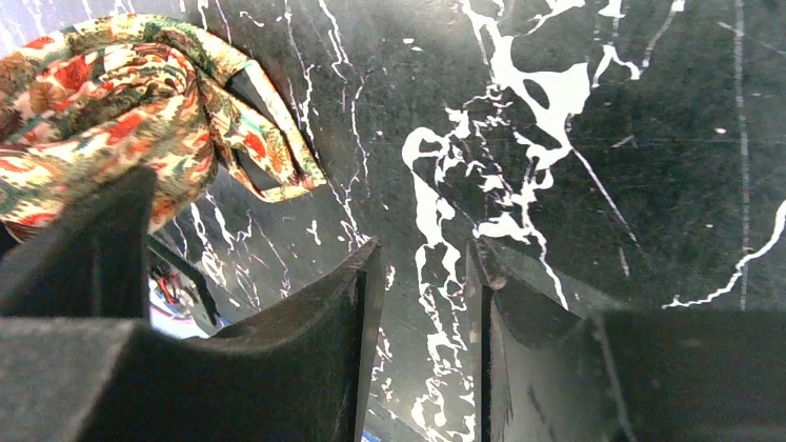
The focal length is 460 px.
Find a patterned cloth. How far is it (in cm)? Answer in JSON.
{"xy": [116, 100], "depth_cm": 17.7}
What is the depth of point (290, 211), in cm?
23.2
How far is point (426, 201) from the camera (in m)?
0.169
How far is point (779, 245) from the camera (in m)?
0.106
